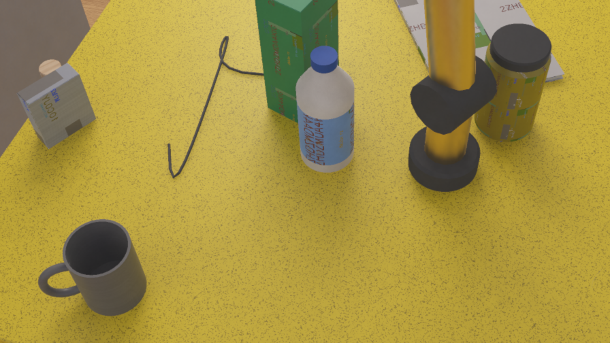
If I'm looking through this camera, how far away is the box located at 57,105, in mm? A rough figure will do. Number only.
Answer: 1042
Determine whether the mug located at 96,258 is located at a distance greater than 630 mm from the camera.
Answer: yes
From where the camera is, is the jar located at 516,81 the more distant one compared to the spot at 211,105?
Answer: no
